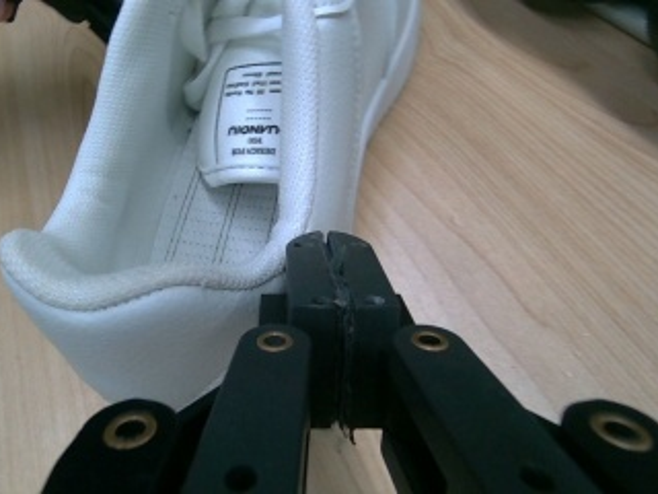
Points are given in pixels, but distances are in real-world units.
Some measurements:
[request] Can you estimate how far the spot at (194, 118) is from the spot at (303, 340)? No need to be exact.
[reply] roughly 15 cm
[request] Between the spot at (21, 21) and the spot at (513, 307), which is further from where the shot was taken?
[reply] The spot at (21, 21) is farther.
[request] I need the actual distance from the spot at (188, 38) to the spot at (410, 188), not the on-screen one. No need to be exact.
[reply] They're about 11 cm apart.
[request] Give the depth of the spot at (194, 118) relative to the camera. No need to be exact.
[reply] Looks like 19 cm.
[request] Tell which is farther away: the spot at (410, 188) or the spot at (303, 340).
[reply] The spot at (410, 188) is further away.
